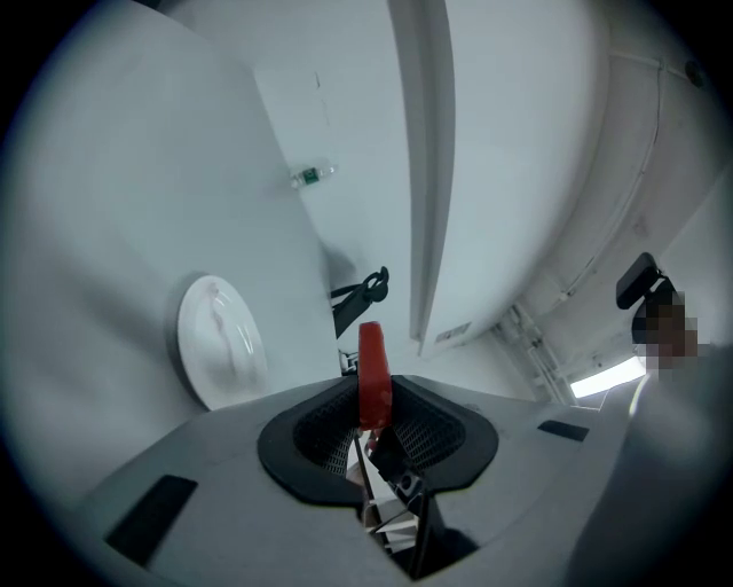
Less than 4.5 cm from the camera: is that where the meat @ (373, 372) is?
No.

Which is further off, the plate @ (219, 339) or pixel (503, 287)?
Pixel (503, 287).

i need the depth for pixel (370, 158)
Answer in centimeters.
~67.3 cm.

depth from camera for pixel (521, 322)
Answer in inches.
~80.7 in.

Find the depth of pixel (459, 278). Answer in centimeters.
~127.7 cm.

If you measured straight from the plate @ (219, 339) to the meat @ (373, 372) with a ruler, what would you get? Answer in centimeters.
~18.5 cm.

